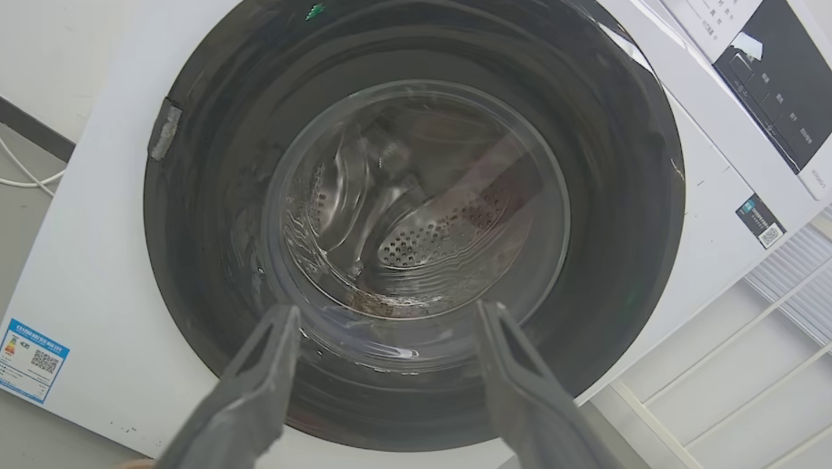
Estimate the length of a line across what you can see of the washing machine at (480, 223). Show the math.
Physical size ≈ 61.7 cm
Endpoints: (114, 65), (692, 315)
Apparent size = √((692 − 114)² + (315 − 65)²) = 630 px
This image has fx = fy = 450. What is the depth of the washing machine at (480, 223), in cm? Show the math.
Distance = focal length × physical size ÷ apparent size = 450 × 61.7 ÷ 630 = 44.1 cm
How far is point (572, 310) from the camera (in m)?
0.466
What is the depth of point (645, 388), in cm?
197.1
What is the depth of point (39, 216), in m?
0.813
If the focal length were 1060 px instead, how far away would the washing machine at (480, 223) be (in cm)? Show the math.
Distance = focal length × physical size ÷ apparent size = 1060 × 61.7 ÷ 630 = 103.8 cm
